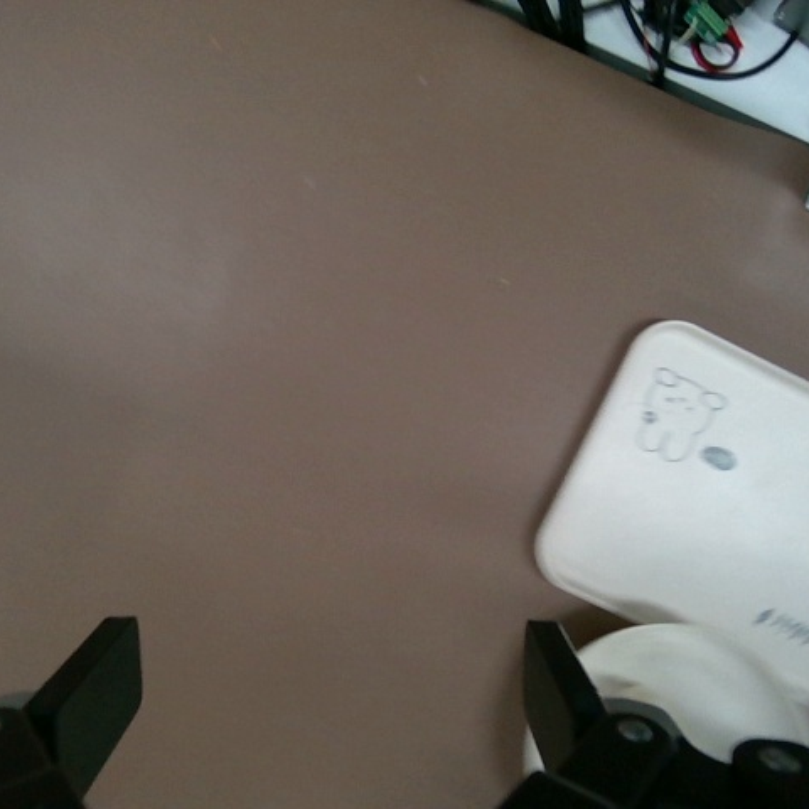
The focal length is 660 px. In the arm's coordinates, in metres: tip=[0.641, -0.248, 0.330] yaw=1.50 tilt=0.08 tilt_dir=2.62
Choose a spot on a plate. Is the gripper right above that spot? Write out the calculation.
Plate: at (688, 691)
Spot straight below the gripper: (344, 488)
Error right in the picture: about 0.260 m
Error up in the picture: about -0.164 m
Picture right, in the arm's axes = (cos(yaw), sin(yaw)) = (cos(1.50), sin(1.50)) = (0.071, 0.997)
Picture up, in the arm's axes = (-sin(yaw), cos(yaw)) = (-0.997, 0.071)
Move = error right * picture right + error up * picture up = 0.260 * (0.071, 0.997) + (-0.164) * (-0.997, 0.071) = (0.182, 0.248) m
Target = tip + move = (0.641, -0.248) + (0.182, 0.248) = (0.823, 0.000) m
Distance to move = sqrt(0.182^2 + 0.248^2) = 0.308 m
Lined up (within 0.02 m)? 0.308 >= 0.02, so no
